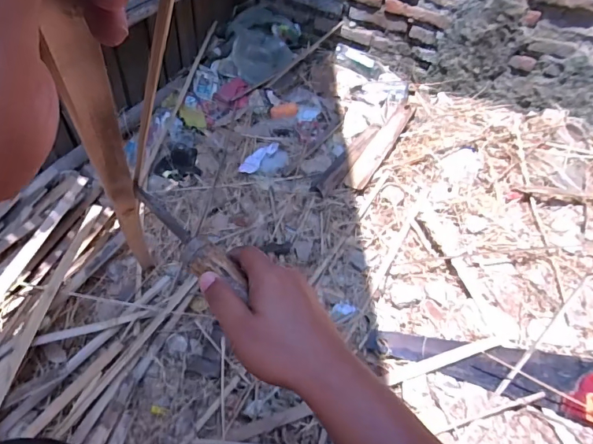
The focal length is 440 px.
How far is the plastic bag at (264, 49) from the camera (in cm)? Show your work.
Edge pixels: (258, 4), (258, 83)
True size ≈ 25.8 cm
Apparent size = 83 - 4 = 79 px
Distance from the camera = focal length * true size / apparent size = 440 * 25.8 / 79 = 143.7 cm
